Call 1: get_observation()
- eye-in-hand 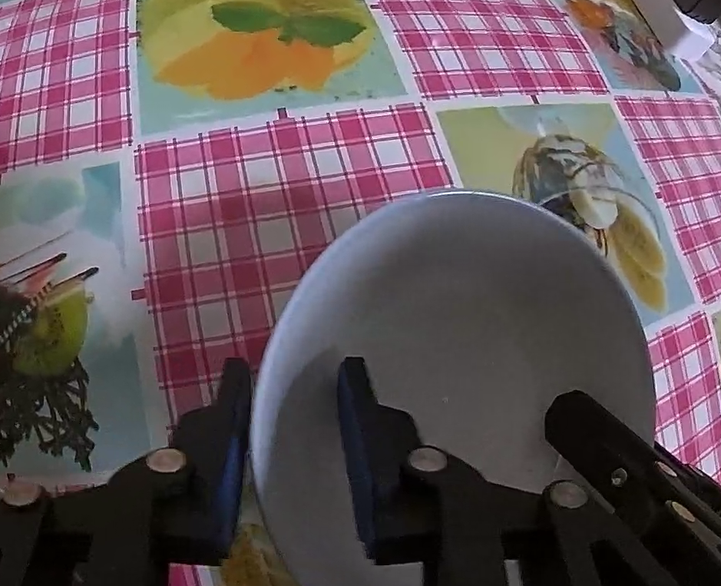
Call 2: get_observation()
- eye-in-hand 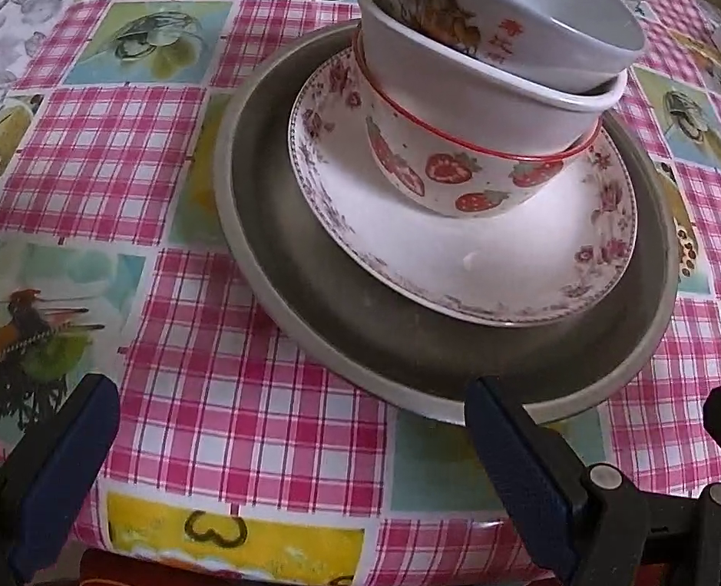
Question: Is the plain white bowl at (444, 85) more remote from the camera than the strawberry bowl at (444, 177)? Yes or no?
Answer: no

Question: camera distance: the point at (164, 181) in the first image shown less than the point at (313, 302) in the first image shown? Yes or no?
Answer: no

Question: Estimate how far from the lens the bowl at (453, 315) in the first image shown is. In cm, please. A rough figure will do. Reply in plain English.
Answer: Relative to the camera, the bowl at (453, 315) in the first image shown sits at a depth of 15 cm.

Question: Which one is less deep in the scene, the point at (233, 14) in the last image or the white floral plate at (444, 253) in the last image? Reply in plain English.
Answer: For the point at (233, 14) in the last image versus the white floral plate at (444, 253) in the last image, closer to the camera is the white floral plate at (444, 253) in the last image.

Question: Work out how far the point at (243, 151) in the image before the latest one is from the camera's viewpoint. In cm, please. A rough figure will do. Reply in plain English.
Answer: The camera sees the point at (243, 151) in the image before the latest one at a depth of 17 cm.

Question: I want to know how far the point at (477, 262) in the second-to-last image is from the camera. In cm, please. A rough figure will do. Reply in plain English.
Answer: The scene depth at the point at (477, 262) in the second-to-last image is 14 cm.

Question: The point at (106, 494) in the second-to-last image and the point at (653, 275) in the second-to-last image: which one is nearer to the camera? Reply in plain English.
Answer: Of the point at (106, 494) in the second-to-last image and the point at (653, 275) in the second-to-last image, nearest the camera position is the point at (106, 494) in the second-to-last image.

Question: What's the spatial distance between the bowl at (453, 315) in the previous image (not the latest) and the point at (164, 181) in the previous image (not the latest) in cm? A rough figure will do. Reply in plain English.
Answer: The direct distance between the bowl at (453, 315) in the previous image (not the latest) and the point at (164, 181) in the previous image (not the latest) works out to 11 cm.

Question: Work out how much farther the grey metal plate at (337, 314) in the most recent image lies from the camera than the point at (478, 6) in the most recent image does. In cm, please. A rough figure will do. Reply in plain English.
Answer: Relative to the point at (478, 6) in the most recent image, the grey metal plate at (337, 314) in the most recent image is further back by 7 cm.

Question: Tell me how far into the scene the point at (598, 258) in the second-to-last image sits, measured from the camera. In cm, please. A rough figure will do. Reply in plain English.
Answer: The range from the camera to the point at (598, 258) in the second-to-last image is 13 cm.

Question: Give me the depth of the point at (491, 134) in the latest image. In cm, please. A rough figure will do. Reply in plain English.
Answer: In camera coordinates, the point at (491, 134) in the latest image has a depth of 15 cm.

